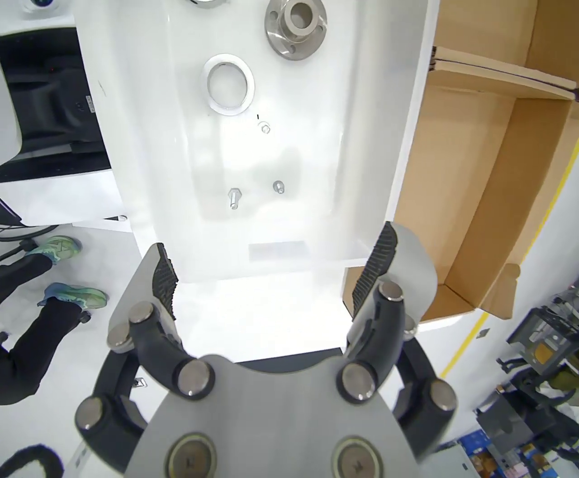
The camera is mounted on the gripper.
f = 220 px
Quick one: depth of point [192, 44]? In cm, please. Number only.
18.5

Quick one: depth of the small steel bolts at [234, 197]? In cm, please. Number only.
24.7

Quick one: depth of the shallow white plastic tray at [136, 136]? In cm, please. Number only.
21.3

Quick one: depth of point [43, 404]? In cm, please. Number only.
157.8

